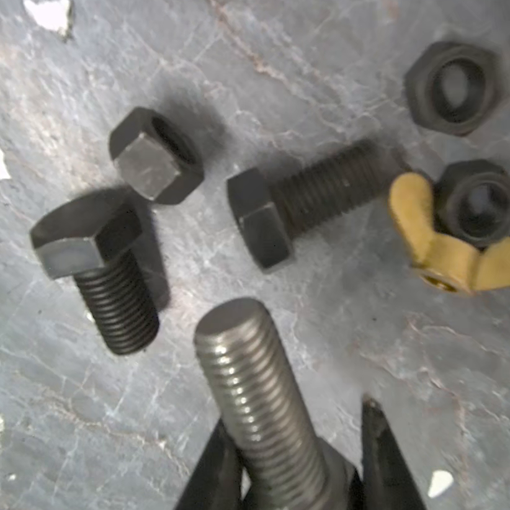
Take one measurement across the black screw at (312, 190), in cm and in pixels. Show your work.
Real size ≈ 4.0 cm
Edge pixels: (240, 229), (380, 154)
Apparent size = sqrt((380 - 240)^2 + (229 - 154)^2) = 159 px
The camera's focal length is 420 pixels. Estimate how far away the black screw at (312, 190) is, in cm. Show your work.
Depth = focal length * real size / apparent size = 420 * 4.0 / 159 = 10.6 cm
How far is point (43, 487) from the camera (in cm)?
14.5
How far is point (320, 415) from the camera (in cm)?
14.4
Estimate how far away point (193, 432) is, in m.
0.143
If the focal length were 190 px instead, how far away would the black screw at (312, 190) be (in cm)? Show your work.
Depth = focal length * real size / apparent size = 190 * 4.0 / 159 = 4.8 cm
